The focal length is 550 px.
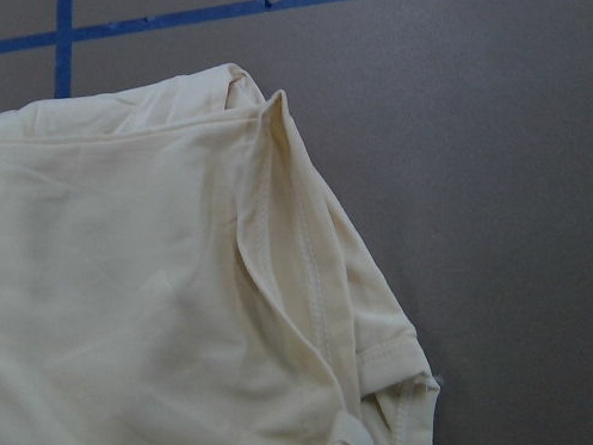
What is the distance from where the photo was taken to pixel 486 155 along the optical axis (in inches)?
11.57

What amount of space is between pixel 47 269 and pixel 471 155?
226 millimetres

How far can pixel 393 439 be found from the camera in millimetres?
248

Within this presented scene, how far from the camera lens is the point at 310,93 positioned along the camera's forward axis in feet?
1.018

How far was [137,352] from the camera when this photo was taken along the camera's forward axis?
0.254 m

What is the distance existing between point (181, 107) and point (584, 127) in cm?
21.5

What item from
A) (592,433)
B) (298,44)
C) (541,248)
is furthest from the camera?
(298,44)

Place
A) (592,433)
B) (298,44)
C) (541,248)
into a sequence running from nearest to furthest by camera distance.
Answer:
(592,433) → (541,248) → (298,44)

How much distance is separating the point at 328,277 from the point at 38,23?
0.241 m

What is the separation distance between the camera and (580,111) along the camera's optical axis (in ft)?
0.980

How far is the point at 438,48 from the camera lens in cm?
31.5

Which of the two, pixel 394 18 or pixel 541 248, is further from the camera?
pixel 394 18

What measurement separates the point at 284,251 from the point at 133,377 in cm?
9.2

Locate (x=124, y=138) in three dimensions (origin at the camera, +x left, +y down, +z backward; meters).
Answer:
(0.093, -0.045, -0.293)

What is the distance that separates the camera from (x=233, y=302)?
0.870ft

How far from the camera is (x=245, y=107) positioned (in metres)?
0.293

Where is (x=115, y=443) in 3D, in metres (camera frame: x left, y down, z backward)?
(0.080, 0.097, -0.242)

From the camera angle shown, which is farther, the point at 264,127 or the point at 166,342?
the point at 264,127

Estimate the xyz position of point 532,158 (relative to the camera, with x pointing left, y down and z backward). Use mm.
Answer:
(-123, -34, -292)

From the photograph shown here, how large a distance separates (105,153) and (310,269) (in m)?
0.126

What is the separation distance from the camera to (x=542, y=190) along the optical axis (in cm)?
28.6

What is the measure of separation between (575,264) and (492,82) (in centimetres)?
10.6
